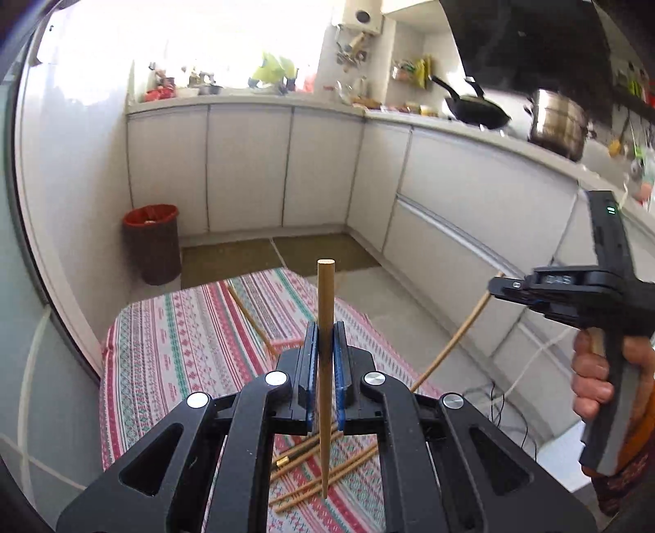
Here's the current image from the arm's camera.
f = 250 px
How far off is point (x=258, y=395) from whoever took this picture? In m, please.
0.069 m

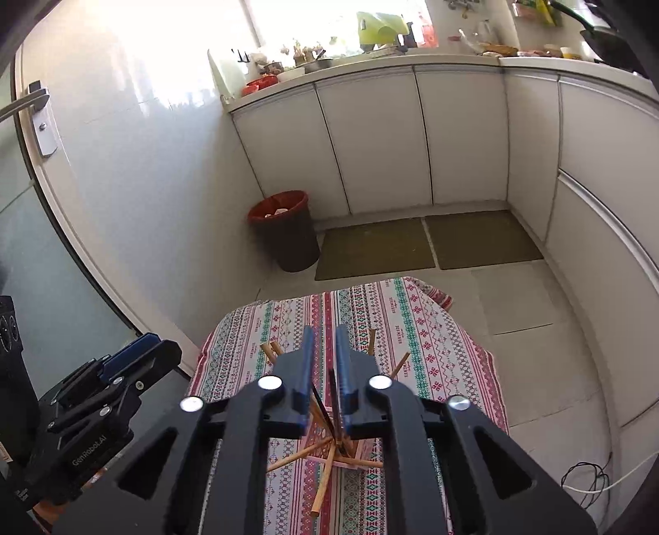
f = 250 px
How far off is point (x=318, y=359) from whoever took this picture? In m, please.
0.473 m

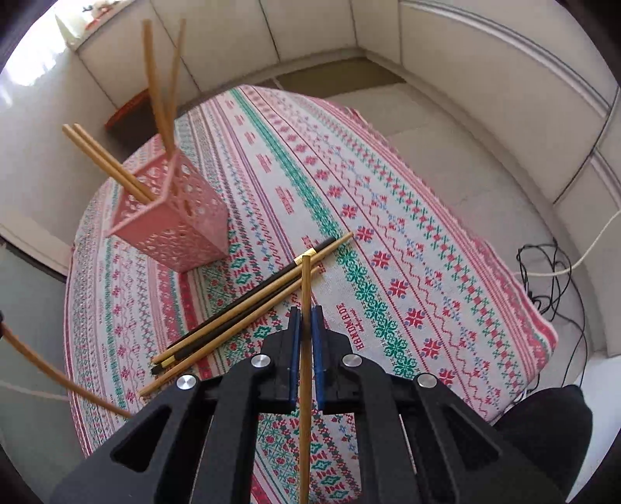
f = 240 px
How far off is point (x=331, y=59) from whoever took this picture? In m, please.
0.905 m

